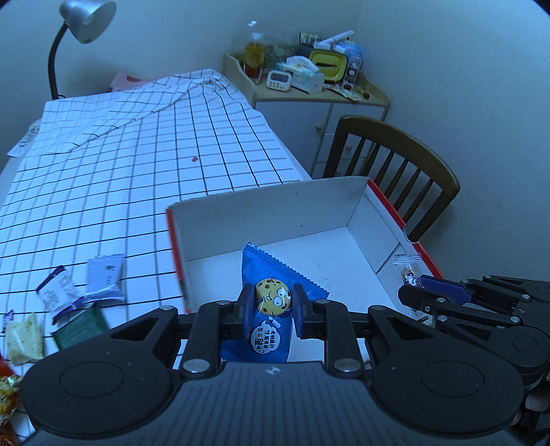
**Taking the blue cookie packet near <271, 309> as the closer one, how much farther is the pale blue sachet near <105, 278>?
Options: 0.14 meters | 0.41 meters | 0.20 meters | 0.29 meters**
0.14 meters

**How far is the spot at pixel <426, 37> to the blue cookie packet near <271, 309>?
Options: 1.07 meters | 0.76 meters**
1.07 meters

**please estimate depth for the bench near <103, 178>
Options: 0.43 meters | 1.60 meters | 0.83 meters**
0.43 meters

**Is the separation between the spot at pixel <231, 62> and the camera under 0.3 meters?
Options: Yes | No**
No

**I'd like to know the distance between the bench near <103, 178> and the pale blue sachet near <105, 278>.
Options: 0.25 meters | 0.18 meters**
0.25 meters

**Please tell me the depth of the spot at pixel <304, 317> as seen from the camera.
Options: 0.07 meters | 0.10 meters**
0.10 meters

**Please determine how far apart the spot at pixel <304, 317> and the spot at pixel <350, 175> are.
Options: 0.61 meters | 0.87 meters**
0.87 meters

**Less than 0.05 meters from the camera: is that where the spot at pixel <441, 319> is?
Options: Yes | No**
No

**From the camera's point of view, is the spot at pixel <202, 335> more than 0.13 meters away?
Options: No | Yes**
No

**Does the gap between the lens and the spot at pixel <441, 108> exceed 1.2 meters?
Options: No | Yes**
No

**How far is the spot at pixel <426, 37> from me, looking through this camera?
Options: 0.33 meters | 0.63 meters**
0.63 meters

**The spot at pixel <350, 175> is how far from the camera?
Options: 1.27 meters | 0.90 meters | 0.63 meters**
0.90 meters

